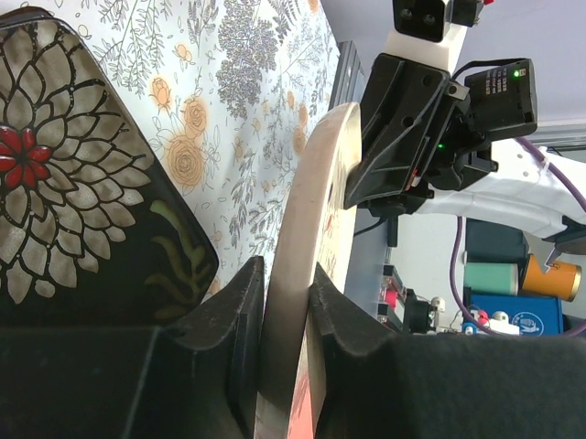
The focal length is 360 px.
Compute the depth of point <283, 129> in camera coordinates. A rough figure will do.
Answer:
44 cm
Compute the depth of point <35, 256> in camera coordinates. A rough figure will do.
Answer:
18 cm
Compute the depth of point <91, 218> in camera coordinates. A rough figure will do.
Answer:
20 cm
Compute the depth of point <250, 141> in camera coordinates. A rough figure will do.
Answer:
38 cm
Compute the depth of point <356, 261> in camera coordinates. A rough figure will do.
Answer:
74 cm
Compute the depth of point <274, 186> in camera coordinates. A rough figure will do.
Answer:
43 cm
